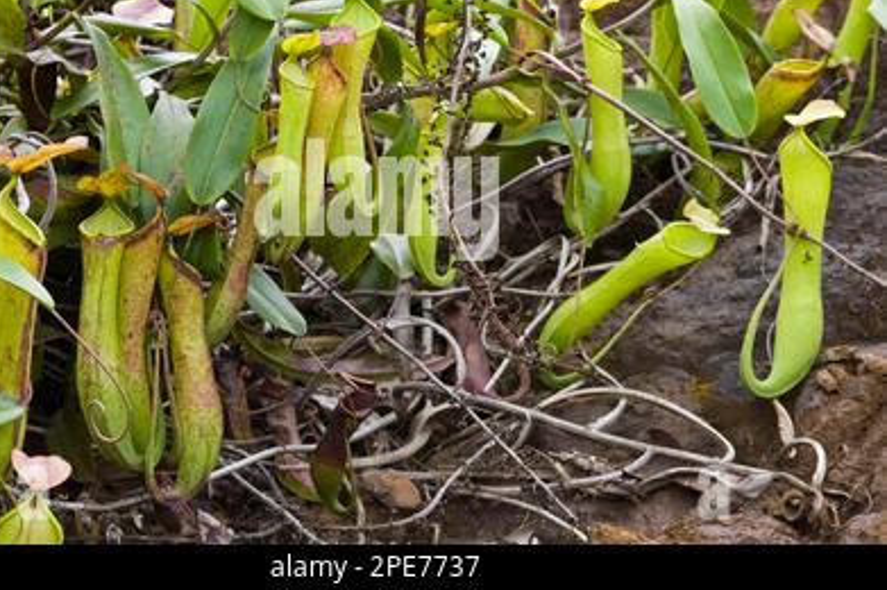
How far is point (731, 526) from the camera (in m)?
1.574
